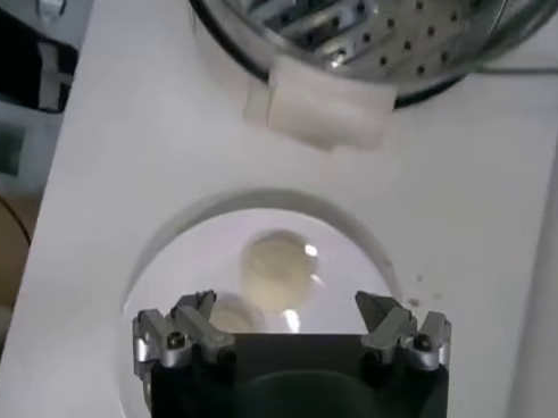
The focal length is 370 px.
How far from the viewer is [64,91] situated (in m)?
0.849

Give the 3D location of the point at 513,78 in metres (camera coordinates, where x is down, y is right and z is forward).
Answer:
(-0.166, 0.298, 0.480)

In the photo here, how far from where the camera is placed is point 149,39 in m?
0.417

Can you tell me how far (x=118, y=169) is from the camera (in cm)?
40.7

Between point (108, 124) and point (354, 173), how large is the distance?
0.286 m

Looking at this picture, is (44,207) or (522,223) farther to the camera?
(522,223)

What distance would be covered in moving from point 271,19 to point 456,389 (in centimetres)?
46.3

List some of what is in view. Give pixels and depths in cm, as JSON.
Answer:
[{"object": "plate", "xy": [339, 264], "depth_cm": 43.2}]

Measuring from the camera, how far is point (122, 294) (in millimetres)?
404

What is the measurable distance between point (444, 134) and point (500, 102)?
0.088m

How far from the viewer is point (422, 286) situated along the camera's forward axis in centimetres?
45.4

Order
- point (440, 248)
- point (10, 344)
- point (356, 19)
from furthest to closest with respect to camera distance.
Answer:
1. point (440, 248)
2. point (10, 344)
3. point (356, 19)

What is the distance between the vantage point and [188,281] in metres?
0.406

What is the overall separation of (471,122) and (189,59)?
1.154 ft

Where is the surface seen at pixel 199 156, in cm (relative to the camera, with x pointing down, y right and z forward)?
(-6.0, -9.1, 42.1)

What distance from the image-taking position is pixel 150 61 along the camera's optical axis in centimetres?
41.7

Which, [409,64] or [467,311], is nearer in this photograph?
[409,64]

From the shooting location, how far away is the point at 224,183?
0.424 meters
